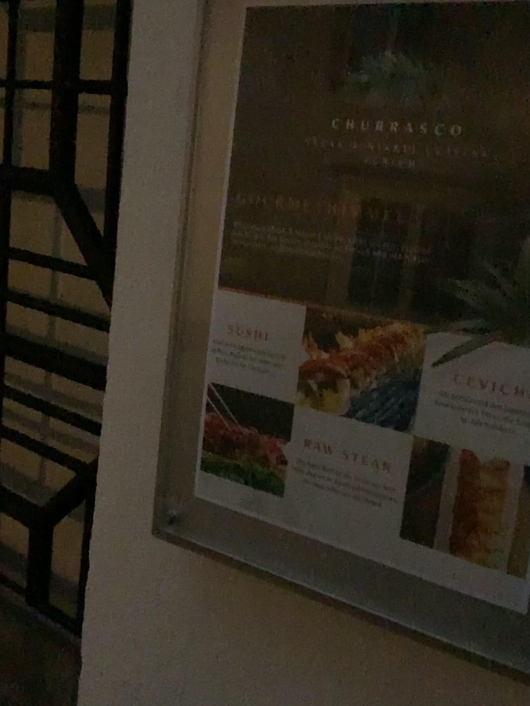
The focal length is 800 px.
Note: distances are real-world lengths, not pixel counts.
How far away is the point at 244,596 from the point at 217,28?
0.51 meters

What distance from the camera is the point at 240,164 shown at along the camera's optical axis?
0.66 metres

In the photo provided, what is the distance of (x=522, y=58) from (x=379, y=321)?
21cm

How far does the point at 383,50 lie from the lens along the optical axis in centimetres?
58

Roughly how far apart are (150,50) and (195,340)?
280mm

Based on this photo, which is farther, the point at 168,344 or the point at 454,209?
the point at 168,344

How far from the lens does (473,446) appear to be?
574mm

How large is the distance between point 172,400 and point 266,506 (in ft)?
0.45

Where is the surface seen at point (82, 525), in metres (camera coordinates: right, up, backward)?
(-0.37, -0.35, -1.65)

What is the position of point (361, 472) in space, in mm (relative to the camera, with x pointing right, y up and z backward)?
(75, -93, -626)

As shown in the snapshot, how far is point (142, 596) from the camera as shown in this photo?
0.82 metres

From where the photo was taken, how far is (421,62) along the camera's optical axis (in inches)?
22.2

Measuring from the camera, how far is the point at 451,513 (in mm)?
589

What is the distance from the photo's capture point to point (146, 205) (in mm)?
764

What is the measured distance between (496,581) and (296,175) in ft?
1.12

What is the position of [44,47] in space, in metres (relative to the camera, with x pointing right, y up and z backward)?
(-0.43, 0.60, -1.58)

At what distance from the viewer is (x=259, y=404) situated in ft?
2.21

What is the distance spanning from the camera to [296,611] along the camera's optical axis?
0.73 metres

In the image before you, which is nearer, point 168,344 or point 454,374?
point 454,374

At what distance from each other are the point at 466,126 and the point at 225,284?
0.78 feet
